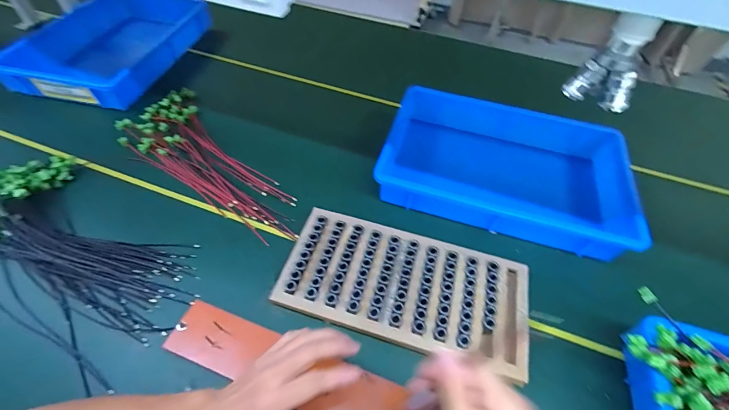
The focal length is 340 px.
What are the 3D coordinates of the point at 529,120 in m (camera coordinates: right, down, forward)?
(0.338, -0.172, 0.689)

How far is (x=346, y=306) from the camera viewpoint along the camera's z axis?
0.469 meters

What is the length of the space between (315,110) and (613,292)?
698mm

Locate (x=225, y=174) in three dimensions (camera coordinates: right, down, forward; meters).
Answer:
(-0.260, -0.058, 0.628)

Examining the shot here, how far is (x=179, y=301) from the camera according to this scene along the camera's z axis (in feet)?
1.585

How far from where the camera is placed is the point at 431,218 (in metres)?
0.610

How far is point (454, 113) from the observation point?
692 millimetres

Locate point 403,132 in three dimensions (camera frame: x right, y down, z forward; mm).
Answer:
(79, -146, 676)

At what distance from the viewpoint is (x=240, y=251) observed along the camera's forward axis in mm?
538

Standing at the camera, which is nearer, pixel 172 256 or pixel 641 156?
pixel 172 256

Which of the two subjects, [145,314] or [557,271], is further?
[557,271]

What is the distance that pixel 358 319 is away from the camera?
46.3 cm

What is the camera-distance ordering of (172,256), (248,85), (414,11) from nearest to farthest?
(172,256), (248,85), (414,11)

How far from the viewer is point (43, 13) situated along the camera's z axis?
32.50 inches

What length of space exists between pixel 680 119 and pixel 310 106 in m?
0.958

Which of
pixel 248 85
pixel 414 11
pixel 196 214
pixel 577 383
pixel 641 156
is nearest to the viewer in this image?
pixel 577 383

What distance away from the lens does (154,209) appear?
57.6 centimetres

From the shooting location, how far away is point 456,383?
27.1 cm

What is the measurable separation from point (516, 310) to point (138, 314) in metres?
0.533

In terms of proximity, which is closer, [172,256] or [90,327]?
[90,327]

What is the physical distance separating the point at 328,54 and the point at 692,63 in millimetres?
2236

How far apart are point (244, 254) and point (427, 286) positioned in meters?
0.290

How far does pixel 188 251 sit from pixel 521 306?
20.19 inches
